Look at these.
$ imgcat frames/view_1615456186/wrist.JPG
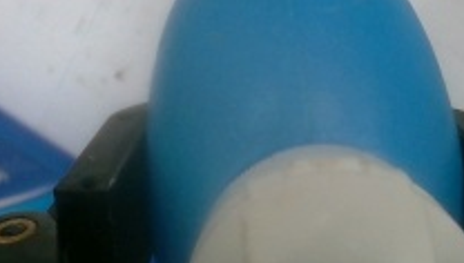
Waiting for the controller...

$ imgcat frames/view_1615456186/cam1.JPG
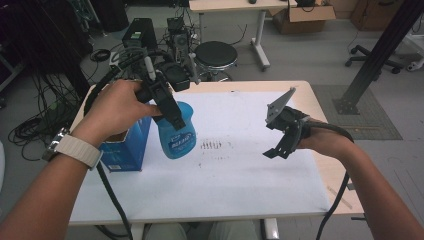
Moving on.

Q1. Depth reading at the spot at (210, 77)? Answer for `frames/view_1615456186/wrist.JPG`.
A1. Approx. 3.3 inches.

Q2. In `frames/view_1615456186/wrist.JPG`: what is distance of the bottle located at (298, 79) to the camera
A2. Approx. 3.0 inches.

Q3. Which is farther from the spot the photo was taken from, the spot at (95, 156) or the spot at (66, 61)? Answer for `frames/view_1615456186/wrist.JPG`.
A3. The spot at (66, 61).

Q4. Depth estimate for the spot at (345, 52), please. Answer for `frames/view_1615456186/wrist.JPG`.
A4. Approx. 3.2 inches.

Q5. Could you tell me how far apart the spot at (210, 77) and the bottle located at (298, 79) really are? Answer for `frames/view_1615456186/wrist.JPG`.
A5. Approx. 0.6 inches.

